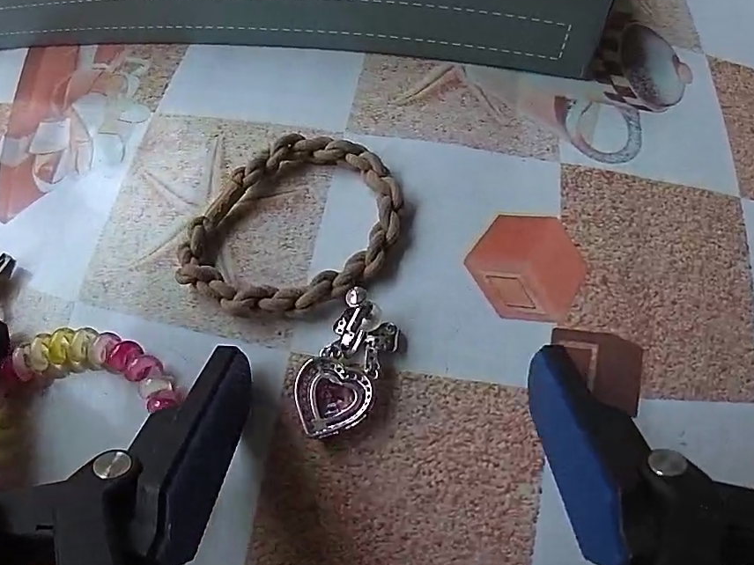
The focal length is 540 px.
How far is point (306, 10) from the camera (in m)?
0.158
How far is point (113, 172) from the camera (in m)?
0.152
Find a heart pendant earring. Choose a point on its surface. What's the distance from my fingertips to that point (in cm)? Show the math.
Where the fingertips would meet: pixel (391, 371), depth: about 12.9 cm
Heart pendant earring: pixel (336, 392), depth: about 11.9 cm
Forward = object depth - fingertip depth = 11.9 - 12.9 = -1.0 cm
Right of the fingertips: about -1.3 cm
Down from the fingertips: about 0.2 cm
Distance = sqrt(forward^2 + right^2 + down^2) = sqrt((-1.0)^2 + (-1.3)^2 + 0.2^2) = 1.7 cm
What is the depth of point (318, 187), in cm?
14.9
